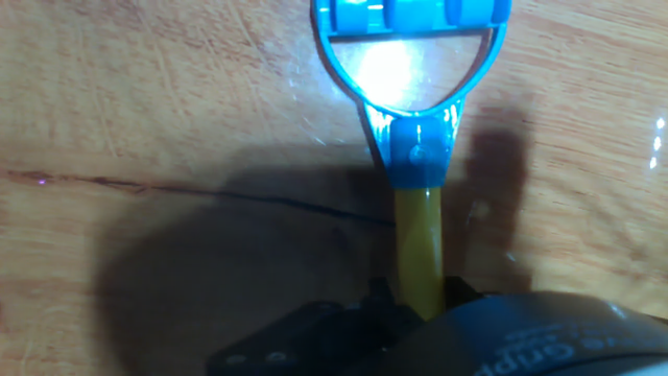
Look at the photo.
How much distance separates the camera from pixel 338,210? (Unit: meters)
0.215 meters.
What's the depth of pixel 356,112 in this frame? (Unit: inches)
8.2 inches.
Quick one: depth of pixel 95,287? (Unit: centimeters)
21.5 centimeters.
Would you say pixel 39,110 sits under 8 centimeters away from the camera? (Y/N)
N.
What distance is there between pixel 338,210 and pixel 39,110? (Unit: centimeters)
13.6 centimeters.
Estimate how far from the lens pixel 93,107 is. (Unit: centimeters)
20.4 centimeters.
